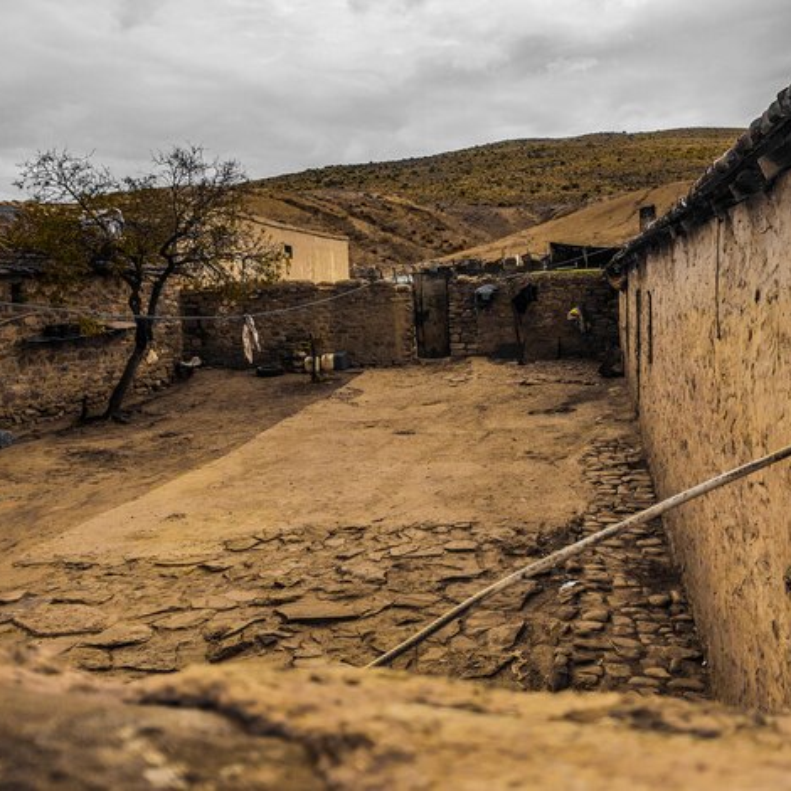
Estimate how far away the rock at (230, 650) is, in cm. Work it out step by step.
Endpoints: (207, 659), (253, 641)
Actual size: about 36.3 cm
Size in the image = sqrt((253 - 207)^2 + (659 - 641)^2) = 49 px
Focal length: about 670 px
Depth = focal length * actual size / size in the image = 670 * 36.3 / 49 = 496.3 cm
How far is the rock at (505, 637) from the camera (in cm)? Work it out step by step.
Endpoints: (486, 640), (523, 633)
Actual size: about 28.2 cm
Size in the image = sqrt((523 - 486)^2 + (640 - 633)^2) = 38 px
Depth = focal length * actual size / size in the image = 670 * 28.2 / 38 = 497.2 cm
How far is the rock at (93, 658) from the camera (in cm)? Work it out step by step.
Endpoints: (69, 657), (112, 662)
Actual size: about 31.4 cm
Size in the image = sqrt((112 - 69)^2 + (662 - 657)^2) = 43 px
Depth = focal length * actual size / size in the image = 670 * 31.4 / 43 = 489.3 cm
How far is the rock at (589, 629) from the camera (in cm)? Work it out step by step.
Endpoints: (573, 628), (605, 628)
Actual size: about 24.7 cm
Size in the image = 605 - 573 = 32 px
Depth = focal length * actual size / size in the image = 670 * 24.7 / 32 = 517.2 cm
